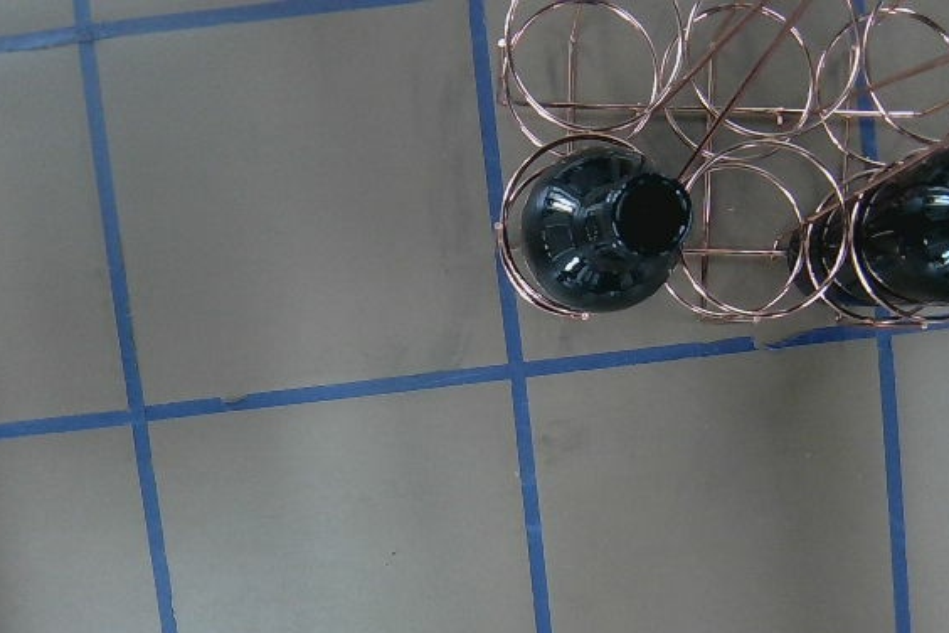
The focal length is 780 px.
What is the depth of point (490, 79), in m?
0.488
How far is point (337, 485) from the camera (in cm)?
51.0
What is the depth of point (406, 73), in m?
0.487
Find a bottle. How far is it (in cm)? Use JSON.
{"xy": [606, 223], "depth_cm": 28.3}
